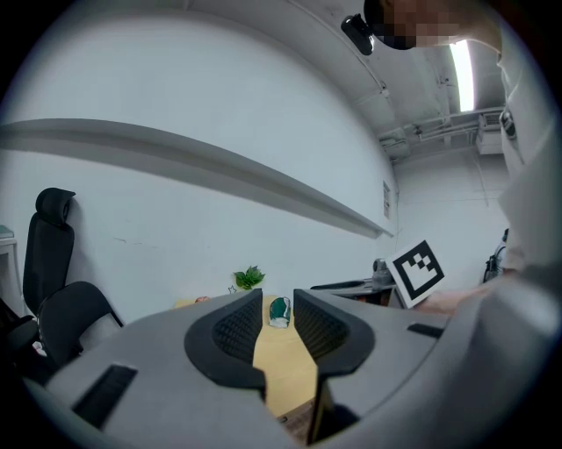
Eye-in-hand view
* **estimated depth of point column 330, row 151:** 0.976 meters
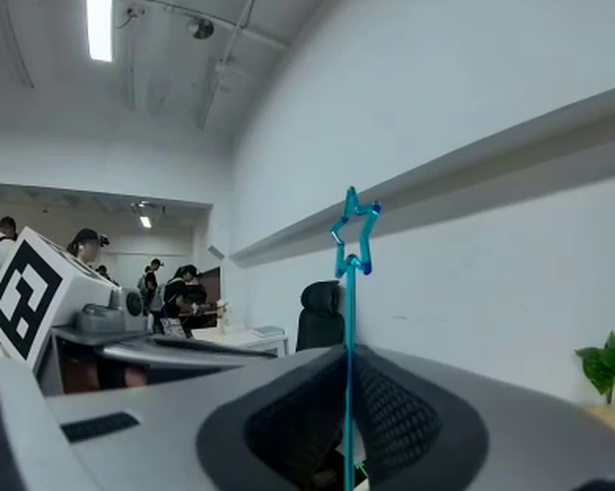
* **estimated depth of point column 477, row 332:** 0.624 meters
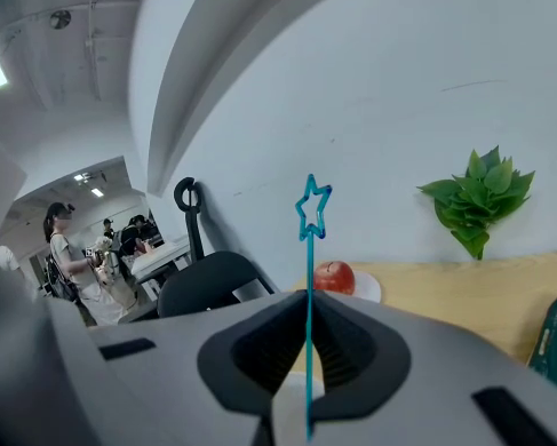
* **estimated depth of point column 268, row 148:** 0.472 meters
